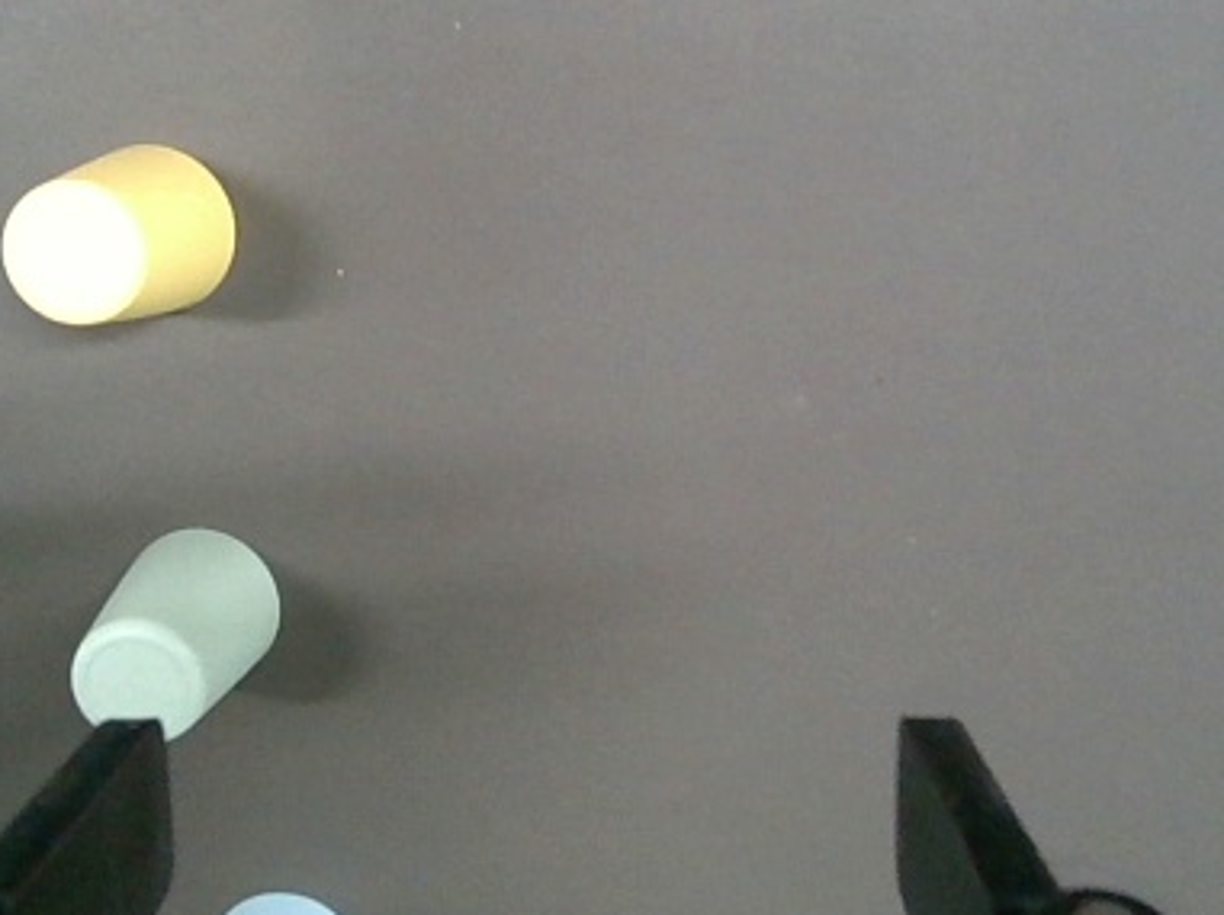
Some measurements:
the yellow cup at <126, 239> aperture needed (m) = 0.065
